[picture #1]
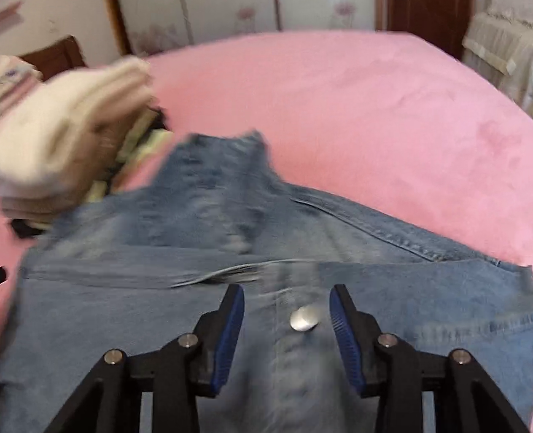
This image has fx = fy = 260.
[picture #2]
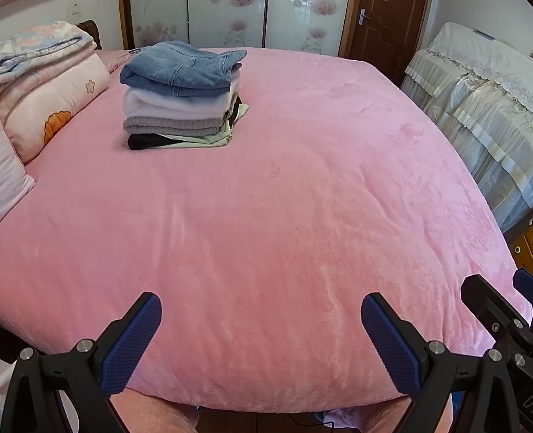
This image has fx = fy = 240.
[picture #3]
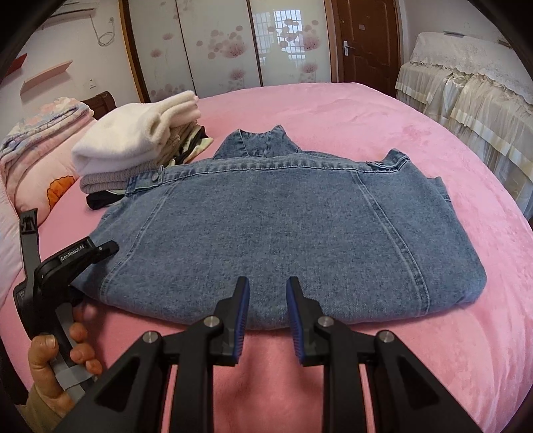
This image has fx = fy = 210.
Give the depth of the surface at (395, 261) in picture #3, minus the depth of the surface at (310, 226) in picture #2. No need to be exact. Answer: -25 cm.
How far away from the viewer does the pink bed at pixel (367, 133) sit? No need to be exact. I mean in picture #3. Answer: 44 cm.
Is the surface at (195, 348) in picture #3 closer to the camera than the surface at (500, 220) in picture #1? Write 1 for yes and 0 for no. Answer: 1
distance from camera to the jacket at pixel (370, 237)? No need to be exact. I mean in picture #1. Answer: 21 cm.
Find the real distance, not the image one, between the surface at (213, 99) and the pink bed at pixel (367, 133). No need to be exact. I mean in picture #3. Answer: 105 cm.
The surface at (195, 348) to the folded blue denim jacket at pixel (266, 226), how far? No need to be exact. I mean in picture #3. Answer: 17 cm.
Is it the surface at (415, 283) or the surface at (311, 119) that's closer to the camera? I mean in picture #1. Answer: The surface at (415, 283).
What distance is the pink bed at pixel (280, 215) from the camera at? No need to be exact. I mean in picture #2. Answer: 43 cm.
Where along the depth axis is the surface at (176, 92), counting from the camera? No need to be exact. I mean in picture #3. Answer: 172 cm.
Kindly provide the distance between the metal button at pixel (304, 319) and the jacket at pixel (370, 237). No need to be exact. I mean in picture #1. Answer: 9 cm.
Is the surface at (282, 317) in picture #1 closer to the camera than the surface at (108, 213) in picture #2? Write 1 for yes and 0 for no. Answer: 1
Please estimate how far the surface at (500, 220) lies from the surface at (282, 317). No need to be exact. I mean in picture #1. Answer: 25 cm.
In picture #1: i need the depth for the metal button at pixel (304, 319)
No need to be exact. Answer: 16 cm.
